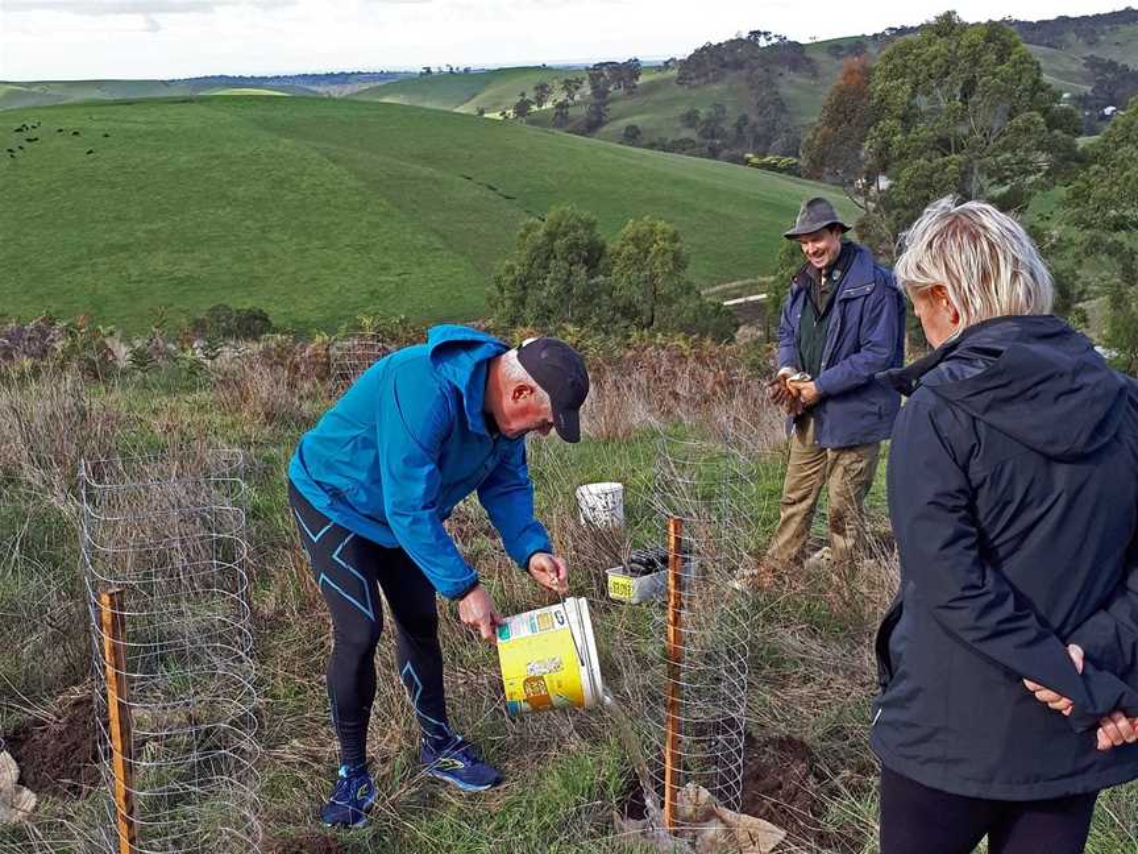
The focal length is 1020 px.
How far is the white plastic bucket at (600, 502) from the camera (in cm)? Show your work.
Endpoints: (576, 505), (624, 505)
True size ~ 23.1 cm
Size in the image = 624 - 576 = 48 px
Distance = focal length * true size / size in the image = 1020 * 23.1 / 48 = 490.9 cm
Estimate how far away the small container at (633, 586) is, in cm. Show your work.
Endpoints: (606, 585), (666, 588)
True size ~ 24.2 cm
Size in the image = sqrt((666 - 606)**2 + (588 - 585)**2) = 60 px
Distance = focal length * true size / size in the image = 1020 * 24.2 / 60 = 411.4 cm
